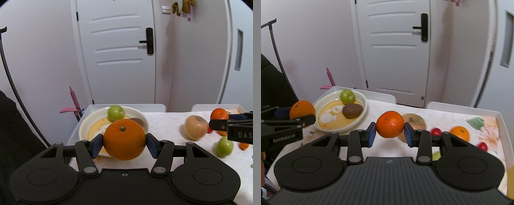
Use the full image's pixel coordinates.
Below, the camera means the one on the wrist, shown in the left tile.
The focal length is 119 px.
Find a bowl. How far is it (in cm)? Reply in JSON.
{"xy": [83, 126], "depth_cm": 33.6}
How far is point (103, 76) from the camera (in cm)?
125.2
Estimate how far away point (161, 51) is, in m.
1.035
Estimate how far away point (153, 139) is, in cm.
11.7
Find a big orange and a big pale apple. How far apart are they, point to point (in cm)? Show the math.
Big orange: at (124, 139), depth ≈ 12.5 cm
Big pale apple: at (195, 129), depth ≈ 26.4 cm
Gap across the image ≈ 18.4 cm
Depth gap = 26.4 − 12.5 = 13.9 cm
Straight-line distance = √(gap across the image² + depth gap²) = √(18.4² + 13.9²) = 23.1 cm
